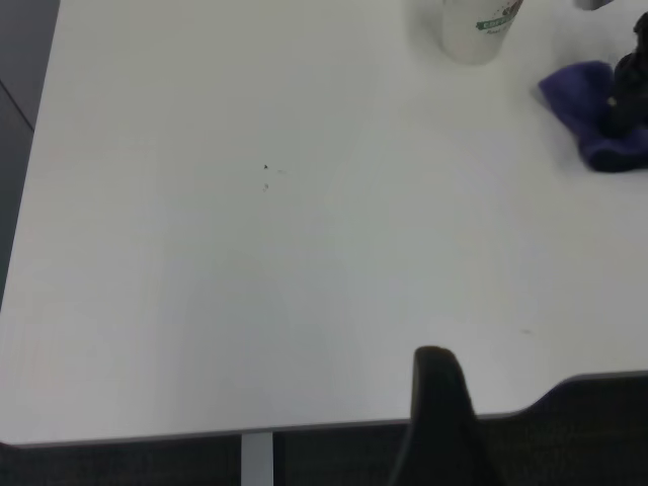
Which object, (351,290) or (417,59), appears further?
(417,59)

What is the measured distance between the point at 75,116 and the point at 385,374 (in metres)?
0.392

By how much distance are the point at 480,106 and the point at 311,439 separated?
3.140 feet

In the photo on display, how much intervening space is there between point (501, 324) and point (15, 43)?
0.998m

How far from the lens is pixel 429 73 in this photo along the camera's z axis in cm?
62.4

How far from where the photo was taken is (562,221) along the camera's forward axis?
0.541 metres

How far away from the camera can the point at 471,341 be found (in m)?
0.494

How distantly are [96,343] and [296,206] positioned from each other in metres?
0.203

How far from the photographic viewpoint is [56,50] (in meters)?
0.653

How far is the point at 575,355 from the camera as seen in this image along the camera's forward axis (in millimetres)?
486

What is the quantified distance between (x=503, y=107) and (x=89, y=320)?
0.423 meters

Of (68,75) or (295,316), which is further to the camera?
(68,75)

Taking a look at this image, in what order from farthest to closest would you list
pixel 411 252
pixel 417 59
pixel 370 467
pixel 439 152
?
pixel 370 467 → pixel 417 59 → pixel 439 152 → pixel 411 252

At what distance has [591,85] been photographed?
585 millimetres

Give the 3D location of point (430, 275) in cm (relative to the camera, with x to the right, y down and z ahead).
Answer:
(8.4, 2.2, 52.2)

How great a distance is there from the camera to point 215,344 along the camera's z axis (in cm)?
50.1

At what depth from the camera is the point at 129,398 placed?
1.586ft

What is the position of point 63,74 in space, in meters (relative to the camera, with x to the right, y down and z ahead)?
(-0.272, -0.179, 0.638)

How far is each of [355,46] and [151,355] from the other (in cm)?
37.1

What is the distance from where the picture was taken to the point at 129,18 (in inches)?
26.41

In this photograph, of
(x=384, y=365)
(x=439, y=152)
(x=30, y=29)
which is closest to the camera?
(x=384, y=365)

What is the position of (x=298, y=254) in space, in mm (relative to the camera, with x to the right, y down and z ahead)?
(-28, 4, 536)

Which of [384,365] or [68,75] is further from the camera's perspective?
[68,75]
